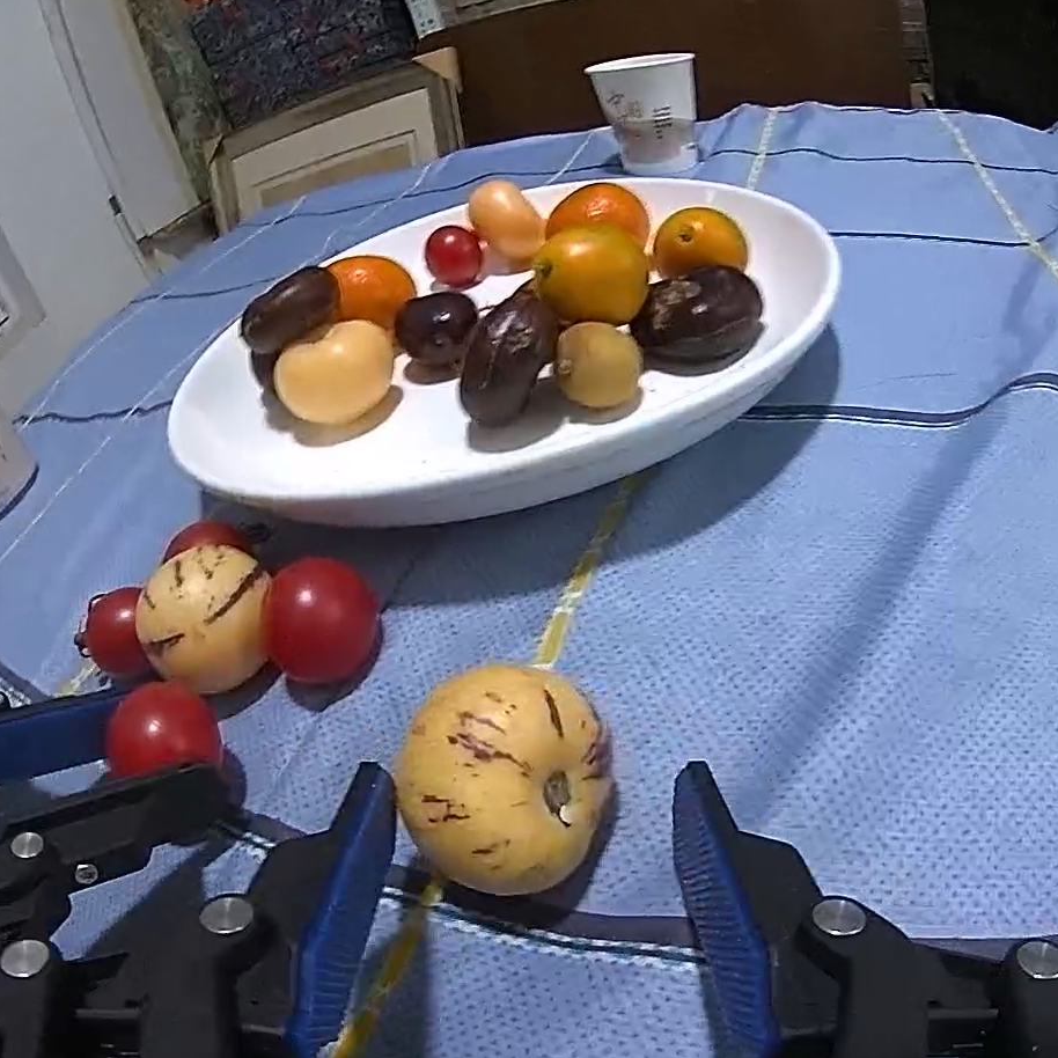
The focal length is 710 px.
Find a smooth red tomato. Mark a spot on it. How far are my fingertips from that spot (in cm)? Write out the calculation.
Where the fingertips would meet: at (543, 797), depth ~ 12.9 cm
Smooth red tomato: at (316, 612), depth ~ 16.6 cm
Forward = object depth - fingertip depth = 16.6 - 12.9 = 3.7 cm
Right of the fingertips ~ -5.4 cm
Down from the fingertips ~ -3.4 cm
Distance = sqrt(forward**2 + right**2 + down**2) = sqrt(3.7**2 + (-5.4)**2 + (-3.4)**2) = 7.4 cm
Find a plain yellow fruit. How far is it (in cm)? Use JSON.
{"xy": [587, 273], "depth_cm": 20.1}
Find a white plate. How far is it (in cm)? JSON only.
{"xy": [214, 419], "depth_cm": 24.9}
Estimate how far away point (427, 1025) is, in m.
0.116
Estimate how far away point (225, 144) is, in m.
1.279
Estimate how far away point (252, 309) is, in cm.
22.9
